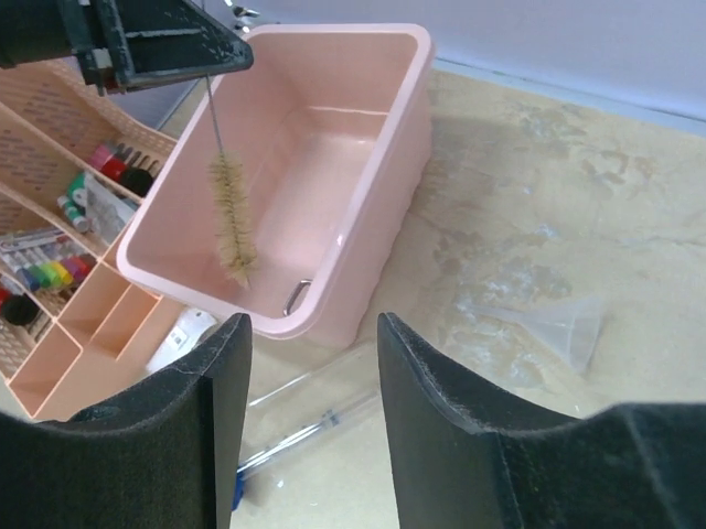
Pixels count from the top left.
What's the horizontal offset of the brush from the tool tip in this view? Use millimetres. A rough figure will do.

Something like 59 mm to the left.

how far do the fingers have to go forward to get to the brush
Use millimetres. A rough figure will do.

Something like 164 mm.

